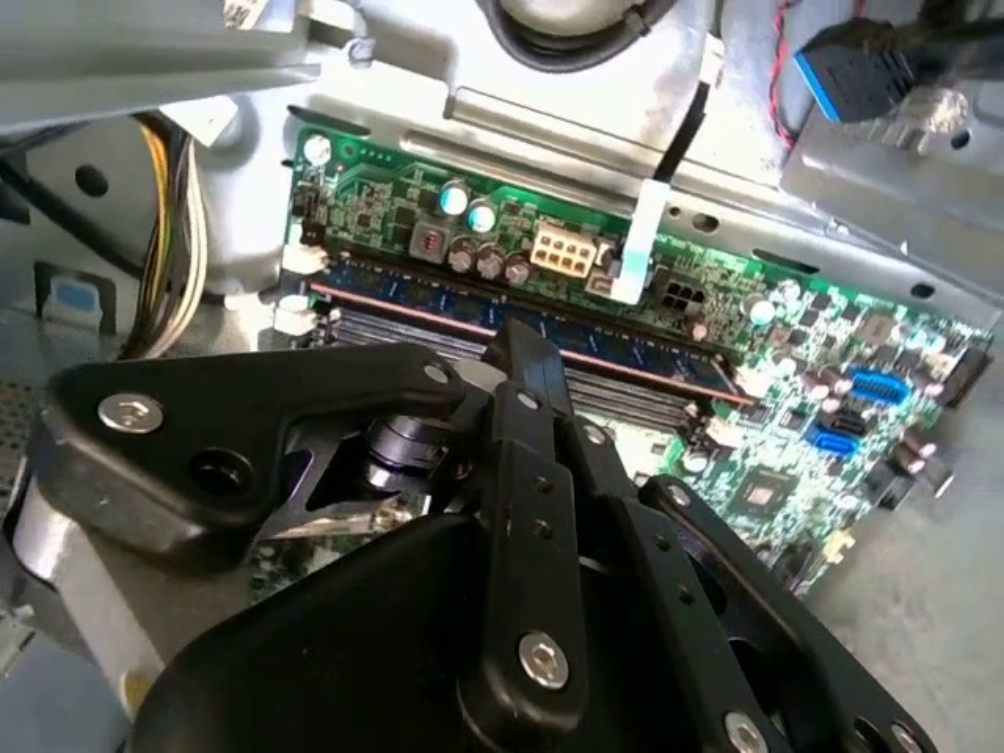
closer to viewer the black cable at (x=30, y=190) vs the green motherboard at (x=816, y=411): The black cable
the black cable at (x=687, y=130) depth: 18 cm
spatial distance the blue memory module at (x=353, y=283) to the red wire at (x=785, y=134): 14 cm
